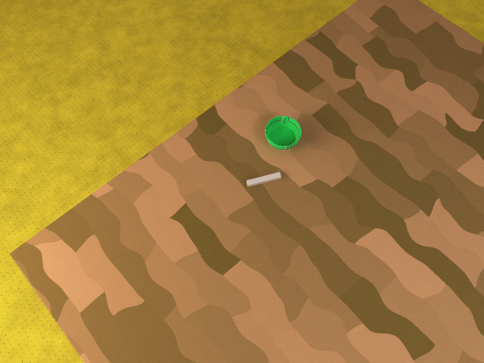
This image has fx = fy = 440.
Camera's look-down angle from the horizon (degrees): 64 degrees
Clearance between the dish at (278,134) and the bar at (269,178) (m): 0.044 meters
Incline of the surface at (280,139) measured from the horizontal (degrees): 0 degrees
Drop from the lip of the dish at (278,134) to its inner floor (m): 0.024 meters
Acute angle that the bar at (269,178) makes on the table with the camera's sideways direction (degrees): 16 degrees
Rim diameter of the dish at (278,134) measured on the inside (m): 0.066 meters
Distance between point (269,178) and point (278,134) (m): 0.097 meters
